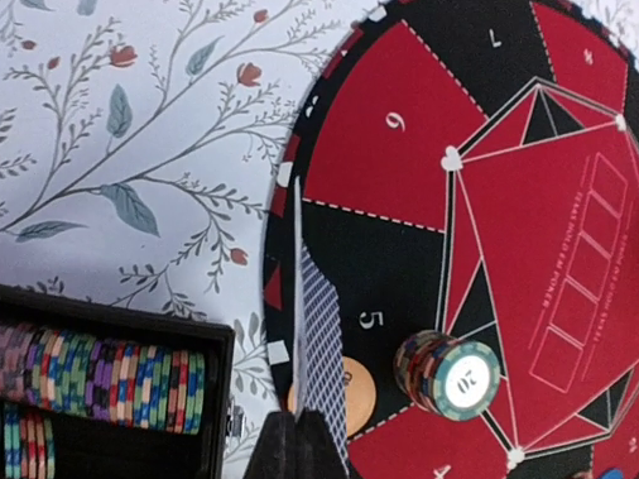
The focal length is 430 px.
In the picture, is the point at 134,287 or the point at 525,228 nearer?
the point at 134,287

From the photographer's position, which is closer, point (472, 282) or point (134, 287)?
point (134, 287)

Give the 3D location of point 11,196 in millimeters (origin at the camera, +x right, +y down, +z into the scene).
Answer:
(-164, -21, 189)

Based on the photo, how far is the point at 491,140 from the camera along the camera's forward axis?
266 millimetres

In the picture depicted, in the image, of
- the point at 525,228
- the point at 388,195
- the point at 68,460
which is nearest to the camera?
the point at 68,460

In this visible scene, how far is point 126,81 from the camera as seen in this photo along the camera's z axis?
21.0cm

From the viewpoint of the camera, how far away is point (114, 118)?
207 mm

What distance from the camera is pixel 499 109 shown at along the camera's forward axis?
0.271m

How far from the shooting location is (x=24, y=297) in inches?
6.30

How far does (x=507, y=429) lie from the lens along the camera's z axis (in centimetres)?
25.4

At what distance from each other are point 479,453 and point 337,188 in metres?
0.194

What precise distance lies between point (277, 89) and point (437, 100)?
10.3 cm

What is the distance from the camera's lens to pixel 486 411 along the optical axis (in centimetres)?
25.0

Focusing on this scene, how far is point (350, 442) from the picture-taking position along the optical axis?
0.225 meters

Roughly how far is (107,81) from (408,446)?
10.71 inches

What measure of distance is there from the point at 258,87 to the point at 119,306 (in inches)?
5.54

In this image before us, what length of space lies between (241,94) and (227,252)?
0.287 ft

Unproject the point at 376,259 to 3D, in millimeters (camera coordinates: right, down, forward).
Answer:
(32, 11, 237)

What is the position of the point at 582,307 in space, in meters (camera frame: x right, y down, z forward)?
(0.196, 0.053, 0.279)

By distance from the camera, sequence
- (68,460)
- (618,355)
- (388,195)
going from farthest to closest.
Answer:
(618,355) → (388,195) → (68,460)

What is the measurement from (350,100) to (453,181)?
0.263 feet

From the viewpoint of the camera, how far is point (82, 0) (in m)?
0.204

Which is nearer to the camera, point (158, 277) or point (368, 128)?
point (158, 277)
